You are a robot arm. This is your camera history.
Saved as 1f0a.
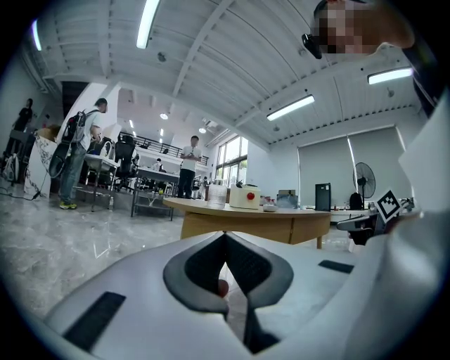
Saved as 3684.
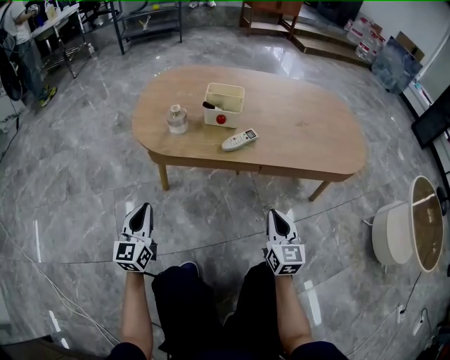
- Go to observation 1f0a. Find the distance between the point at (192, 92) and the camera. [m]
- About 2.17 m from the camera.
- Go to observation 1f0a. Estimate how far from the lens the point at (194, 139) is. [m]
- Close to 2.45 m.
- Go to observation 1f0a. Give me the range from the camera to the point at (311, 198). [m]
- Approximately 2.82 m.
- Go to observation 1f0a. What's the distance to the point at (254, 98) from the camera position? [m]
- Close to 2.23 m.
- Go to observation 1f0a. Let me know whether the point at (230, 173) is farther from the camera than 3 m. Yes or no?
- Yes
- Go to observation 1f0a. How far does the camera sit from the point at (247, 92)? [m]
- Maybe 2.09 m.
